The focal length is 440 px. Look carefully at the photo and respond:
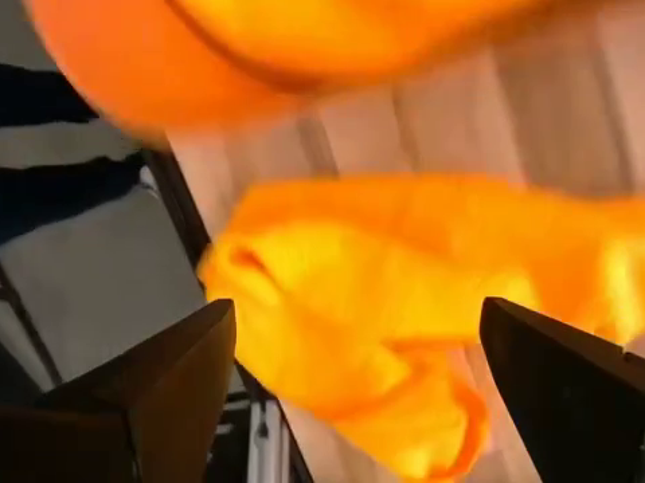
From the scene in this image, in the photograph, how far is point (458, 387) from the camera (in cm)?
22.5

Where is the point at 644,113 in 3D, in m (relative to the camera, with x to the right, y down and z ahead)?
(0.141, -0.056, 0.190)

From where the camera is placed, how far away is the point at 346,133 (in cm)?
23.2

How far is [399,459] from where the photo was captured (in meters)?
0.219

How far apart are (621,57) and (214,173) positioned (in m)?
0.212

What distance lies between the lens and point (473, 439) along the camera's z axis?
221 millimetres

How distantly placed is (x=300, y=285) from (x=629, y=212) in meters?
0.157

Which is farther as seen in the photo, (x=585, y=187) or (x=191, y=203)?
(x=191, y=203)

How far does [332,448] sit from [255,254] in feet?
0.519

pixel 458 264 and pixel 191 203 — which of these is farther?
pixel 191 203

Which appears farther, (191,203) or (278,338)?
(191,203)

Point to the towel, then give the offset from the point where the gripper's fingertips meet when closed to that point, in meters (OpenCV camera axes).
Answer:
(395, 283), offset (0.025, 0.002, 0.106)

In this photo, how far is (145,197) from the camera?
1108mm

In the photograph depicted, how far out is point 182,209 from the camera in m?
0.269

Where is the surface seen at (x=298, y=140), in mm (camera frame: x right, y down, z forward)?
(-13, -56, 241)

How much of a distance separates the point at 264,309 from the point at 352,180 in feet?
0.265

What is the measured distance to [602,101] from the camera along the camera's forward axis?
0.635 feet

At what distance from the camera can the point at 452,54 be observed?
20.6 centimetres
